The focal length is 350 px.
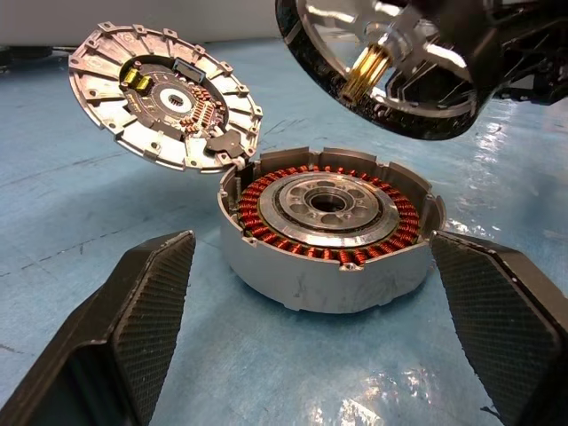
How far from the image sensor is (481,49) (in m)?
0.11

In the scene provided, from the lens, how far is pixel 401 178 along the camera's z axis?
166 mm

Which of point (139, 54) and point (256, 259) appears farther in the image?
point (139, 54)

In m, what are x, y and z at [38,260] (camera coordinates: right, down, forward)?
(-0.108, 0.020, 0.153)

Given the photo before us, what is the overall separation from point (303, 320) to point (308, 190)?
0.06 m

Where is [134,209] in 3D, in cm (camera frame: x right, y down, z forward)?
(-8.1, -0.3, 18.9)

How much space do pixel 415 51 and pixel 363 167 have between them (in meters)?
0.07

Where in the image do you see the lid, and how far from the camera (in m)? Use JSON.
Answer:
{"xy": [161, 93], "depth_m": 0.173}

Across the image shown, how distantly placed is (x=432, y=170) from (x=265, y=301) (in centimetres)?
17.4

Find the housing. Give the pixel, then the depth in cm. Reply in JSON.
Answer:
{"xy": [327, 226], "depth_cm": 13.7}

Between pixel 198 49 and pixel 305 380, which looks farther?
pixel 198 49

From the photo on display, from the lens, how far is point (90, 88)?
0.14 metres

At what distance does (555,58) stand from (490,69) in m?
0.05

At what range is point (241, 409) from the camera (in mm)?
103

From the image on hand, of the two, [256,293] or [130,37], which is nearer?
[256,293]

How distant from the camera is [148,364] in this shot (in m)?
0.07

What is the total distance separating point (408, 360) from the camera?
123 millimetres

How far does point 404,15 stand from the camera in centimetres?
11.2

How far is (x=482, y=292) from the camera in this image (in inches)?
3.09
